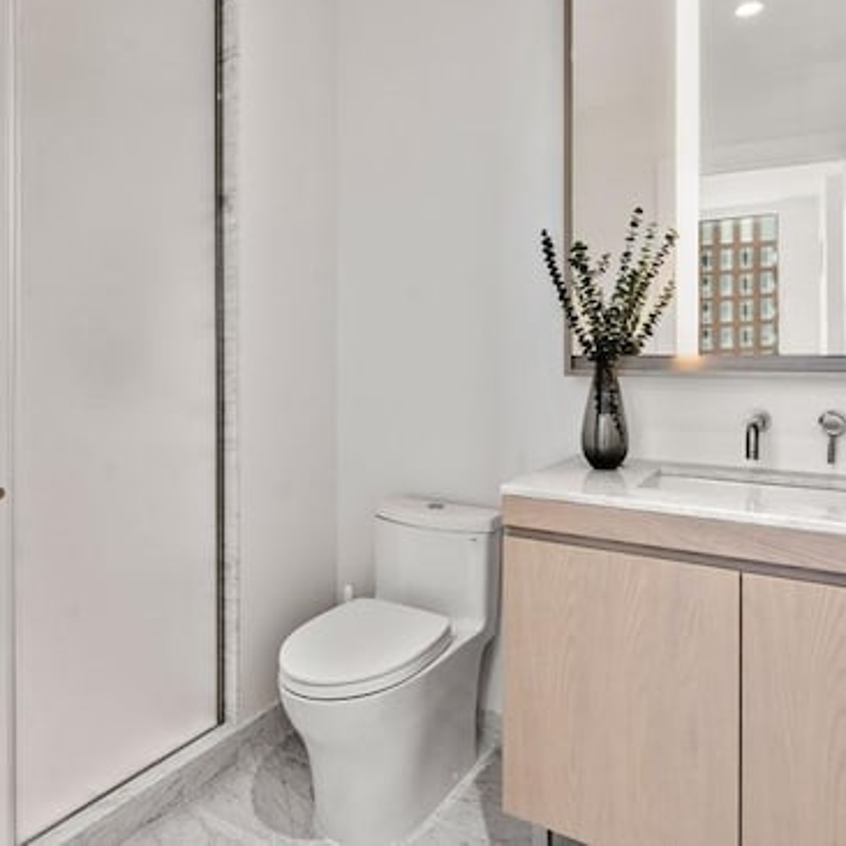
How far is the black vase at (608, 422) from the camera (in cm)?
174.3
